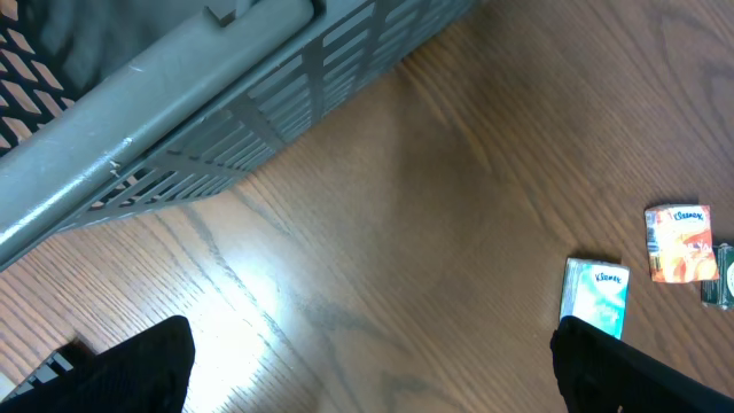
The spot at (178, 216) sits 34.2 cm from the camera.
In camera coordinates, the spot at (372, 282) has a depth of 35.6 cm.
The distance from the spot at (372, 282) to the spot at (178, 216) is 19.0 cm.
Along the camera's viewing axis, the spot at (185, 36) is 10.9 cm out.
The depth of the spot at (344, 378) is 35.2 cm.
